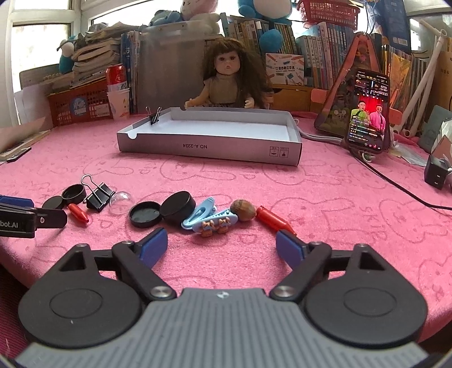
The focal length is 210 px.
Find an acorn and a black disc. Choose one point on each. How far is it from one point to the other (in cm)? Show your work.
Acorn: at (243, 209), depth: about 18.2 cm
Black disc: at (177, 208), depth: about 18.0 cm
Difference in the image plane: about 5.7 cm
Depth difference = 18.2 - 18.0 = 0.2 cm
Straight-line distance = sqrt(difference in the image plane^2 + depth difference^2) = sqrt(5.7^2 + 0.2^2) = 5.7 cm
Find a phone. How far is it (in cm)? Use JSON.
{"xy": [369, 113], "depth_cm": 31.0}
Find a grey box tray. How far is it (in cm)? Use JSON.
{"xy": [209, 147], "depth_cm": 30.3}
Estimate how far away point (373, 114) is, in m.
0.30
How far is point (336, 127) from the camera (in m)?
0.41
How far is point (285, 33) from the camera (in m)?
0.54
